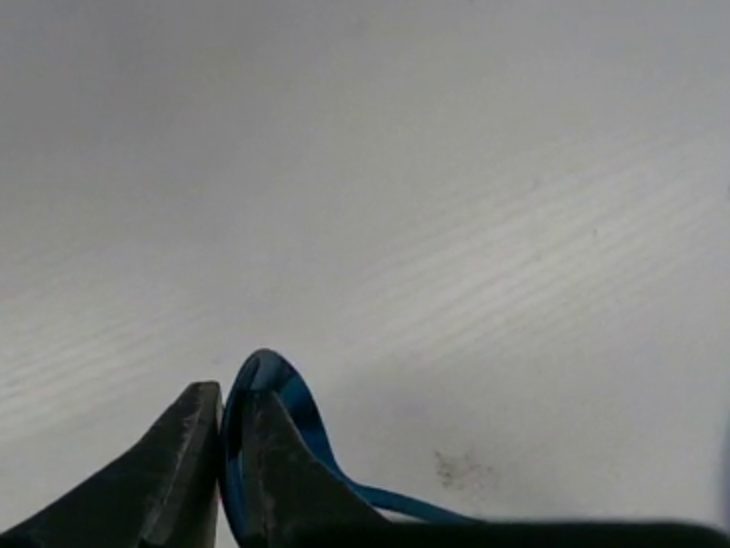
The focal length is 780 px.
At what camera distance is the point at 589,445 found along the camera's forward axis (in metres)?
0.27

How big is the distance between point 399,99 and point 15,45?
4.96 inches

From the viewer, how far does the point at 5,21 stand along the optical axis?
0.24 meters

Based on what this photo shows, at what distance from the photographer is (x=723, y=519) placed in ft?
0.90

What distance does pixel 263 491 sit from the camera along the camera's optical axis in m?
0.09

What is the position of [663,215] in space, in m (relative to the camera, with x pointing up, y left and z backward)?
(0.020, -0.100, -0.282)

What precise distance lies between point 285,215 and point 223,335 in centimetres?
4.4

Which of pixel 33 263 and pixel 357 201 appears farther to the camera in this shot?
pixel 357 201

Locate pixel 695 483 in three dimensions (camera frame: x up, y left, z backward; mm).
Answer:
(-71, -110, -275)

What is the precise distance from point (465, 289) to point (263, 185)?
0.07 m

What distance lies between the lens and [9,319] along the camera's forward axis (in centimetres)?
23.3

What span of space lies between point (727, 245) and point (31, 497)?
0.25m

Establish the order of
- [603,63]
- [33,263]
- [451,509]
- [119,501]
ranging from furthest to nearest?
1. [603,63]
2. [451,509]
3. [33,263]
4. [119,501]

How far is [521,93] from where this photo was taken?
0.28 metres

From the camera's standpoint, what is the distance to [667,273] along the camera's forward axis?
11.03 inches

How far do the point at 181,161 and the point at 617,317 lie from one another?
0.15m

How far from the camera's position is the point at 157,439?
109 mm

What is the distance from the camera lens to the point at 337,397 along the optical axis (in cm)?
25.2

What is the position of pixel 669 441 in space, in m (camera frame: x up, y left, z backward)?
(-0.057, -0.101, -0.275)

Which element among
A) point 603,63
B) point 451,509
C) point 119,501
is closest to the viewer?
point 119,501

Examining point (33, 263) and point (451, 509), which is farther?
point (451, 509)

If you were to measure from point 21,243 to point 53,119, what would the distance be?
0.135ft
